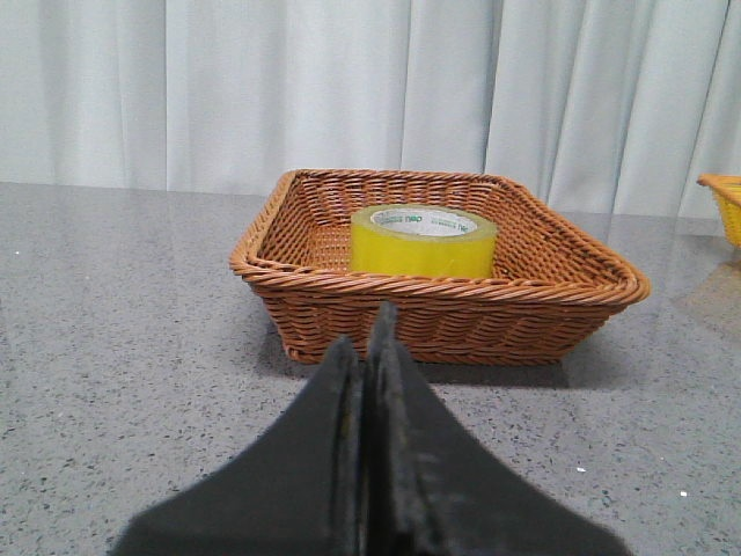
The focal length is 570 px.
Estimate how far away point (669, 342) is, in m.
0.41
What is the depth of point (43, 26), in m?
0.71
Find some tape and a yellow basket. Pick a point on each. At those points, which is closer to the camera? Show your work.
Tape: pixel (410, 240), depth ≈ 38.7 cm
Yellow basket: pixel (719, 185), depth ≈ 62.4 cm
Depths: 38.7 < 62.4
Answer: tape
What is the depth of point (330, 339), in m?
0.33
